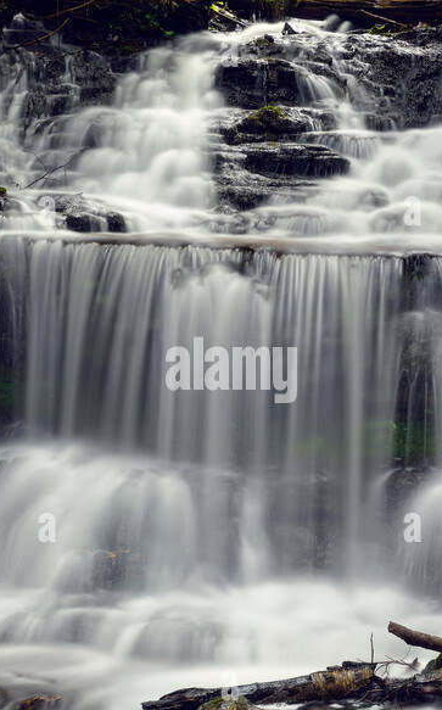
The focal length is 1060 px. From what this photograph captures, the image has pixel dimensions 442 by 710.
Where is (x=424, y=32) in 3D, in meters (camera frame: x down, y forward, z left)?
(-4.16, 13.99, -2.64)

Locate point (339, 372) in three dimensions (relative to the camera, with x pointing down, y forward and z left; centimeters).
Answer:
(15, 917, -103)

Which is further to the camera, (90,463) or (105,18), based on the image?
(105,18)

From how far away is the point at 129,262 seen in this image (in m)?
9.81

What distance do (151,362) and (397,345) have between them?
2.22m

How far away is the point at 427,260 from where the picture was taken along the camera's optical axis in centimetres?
924

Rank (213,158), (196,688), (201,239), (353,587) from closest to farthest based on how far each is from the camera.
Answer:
1. (196,688)
2. (353,587)
3. (201,239)
4. (213,158)

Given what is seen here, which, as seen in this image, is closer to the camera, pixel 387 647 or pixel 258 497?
pixel 387 647

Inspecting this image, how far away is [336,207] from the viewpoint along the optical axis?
11279mm

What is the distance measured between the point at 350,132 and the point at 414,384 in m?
4.48

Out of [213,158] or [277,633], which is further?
[213,158]

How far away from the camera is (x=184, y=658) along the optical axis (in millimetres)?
7379

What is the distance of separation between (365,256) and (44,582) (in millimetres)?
3920

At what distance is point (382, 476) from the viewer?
8.86m

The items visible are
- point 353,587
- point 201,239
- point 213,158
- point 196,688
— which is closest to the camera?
point 196,688

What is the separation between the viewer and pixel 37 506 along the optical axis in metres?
9.02

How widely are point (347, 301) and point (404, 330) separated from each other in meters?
0.56

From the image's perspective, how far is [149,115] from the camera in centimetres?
1289

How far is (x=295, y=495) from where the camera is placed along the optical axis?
352 inches

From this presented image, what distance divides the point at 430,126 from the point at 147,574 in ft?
22.7

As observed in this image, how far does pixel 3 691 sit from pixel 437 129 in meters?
8.59

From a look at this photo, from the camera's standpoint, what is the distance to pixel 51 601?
8288 mm

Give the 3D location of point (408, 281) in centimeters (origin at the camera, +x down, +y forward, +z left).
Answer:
(-63, 921, -163)
